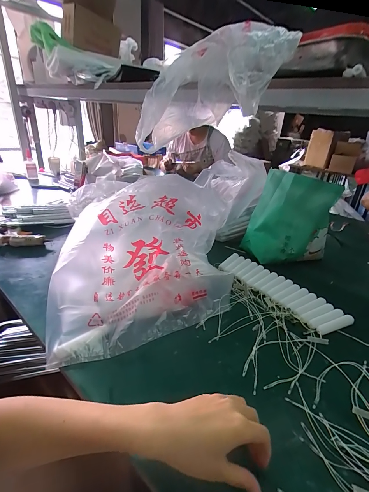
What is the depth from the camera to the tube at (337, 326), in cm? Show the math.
Edge pixels: (317, 332), (353, 317)
Actual size parallel to the image plane ~ 7.5 cm
Size in the image = sqrt((353 - 317)**2 + (332 - 317)**2) = 39 px
Focal length ~ 260 px
Distance from the camera = focal length * actual size / size in the image = 260 * 7.5 / 39 = 50.0 cm
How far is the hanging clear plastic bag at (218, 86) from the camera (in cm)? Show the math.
Edge pixels: (141, 107), (296, 49)
Actual size parallel to the image plane ~ 33.4 cm
Size in the image = sqrt((296 - 141)**2 + (107 - 49)**2) = 165 px
Distance from the camera = focal length * actual size / size in the image = 260 * 33.4 / 165 = 52.6 cm
